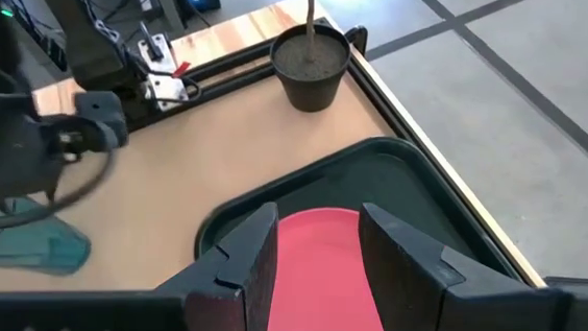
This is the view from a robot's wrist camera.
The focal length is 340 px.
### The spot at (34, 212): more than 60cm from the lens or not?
nope

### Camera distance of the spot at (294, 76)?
52.0cm

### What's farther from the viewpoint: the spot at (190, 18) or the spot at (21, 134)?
the spot at (190, 18)

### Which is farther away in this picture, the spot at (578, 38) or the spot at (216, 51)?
the spot at (578, 38)

